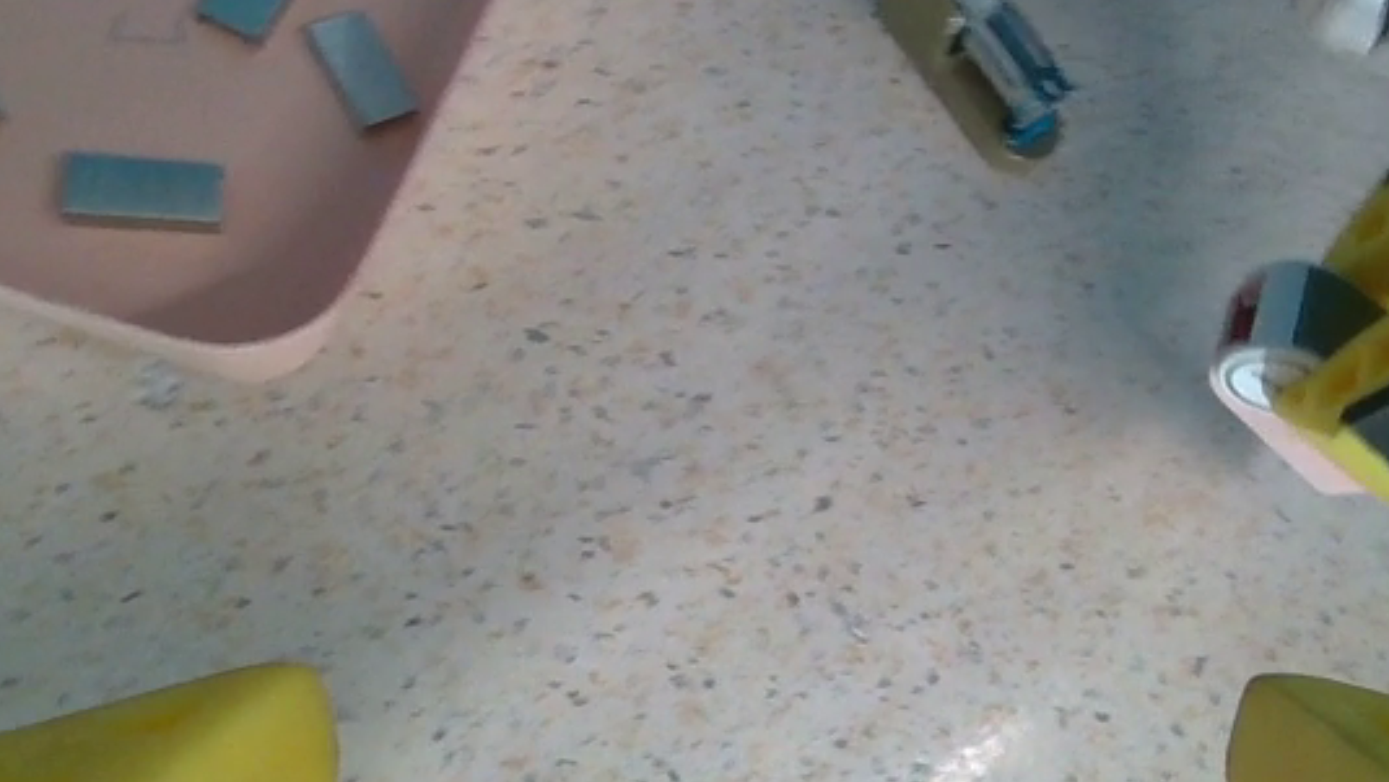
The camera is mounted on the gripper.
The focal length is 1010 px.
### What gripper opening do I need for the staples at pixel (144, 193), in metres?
0.013 metres

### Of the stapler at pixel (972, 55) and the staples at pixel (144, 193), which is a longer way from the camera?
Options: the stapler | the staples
the stapler

